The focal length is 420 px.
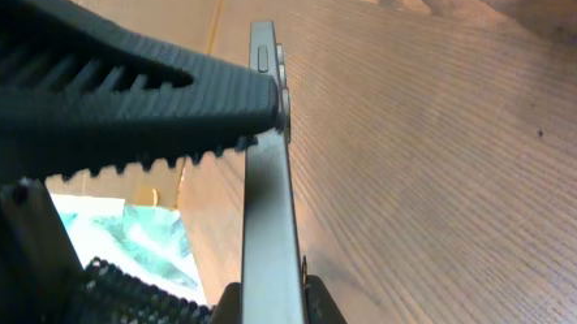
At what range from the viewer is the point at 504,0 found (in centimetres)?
22.3

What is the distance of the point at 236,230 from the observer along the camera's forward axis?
52.7 cm

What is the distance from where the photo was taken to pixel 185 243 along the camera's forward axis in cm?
91.2

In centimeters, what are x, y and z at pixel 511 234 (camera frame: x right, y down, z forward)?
(10.5, 3.5, 20.6)

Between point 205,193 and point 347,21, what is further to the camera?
point 205,193

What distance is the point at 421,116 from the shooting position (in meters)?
0.267

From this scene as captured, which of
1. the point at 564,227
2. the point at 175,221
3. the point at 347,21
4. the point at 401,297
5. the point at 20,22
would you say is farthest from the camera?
the point at 175,221

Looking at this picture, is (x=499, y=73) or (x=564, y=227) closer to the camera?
(x=564, y=227)

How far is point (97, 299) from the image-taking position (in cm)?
14.4

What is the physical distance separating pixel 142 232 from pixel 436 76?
750 mm

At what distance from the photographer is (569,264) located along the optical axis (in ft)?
0.598

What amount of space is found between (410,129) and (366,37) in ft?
0.305

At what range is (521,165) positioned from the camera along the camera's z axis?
0.673 feet

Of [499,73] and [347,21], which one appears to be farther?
[347,21]

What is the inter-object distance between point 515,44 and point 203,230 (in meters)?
0.531

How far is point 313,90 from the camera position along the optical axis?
392 mm

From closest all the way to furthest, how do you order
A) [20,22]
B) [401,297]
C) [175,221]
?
[20,22] < [401,297] < [175,221]

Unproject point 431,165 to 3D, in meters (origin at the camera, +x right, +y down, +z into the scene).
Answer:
(0.084, 0.002, 0.255)

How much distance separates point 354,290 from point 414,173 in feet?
0.325

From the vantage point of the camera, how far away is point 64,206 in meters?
0.780

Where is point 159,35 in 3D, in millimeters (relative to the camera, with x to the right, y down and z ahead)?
(-212, -208, 681)

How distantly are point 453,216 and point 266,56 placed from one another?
156 mm

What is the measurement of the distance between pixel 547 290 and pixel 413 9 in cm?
18.5
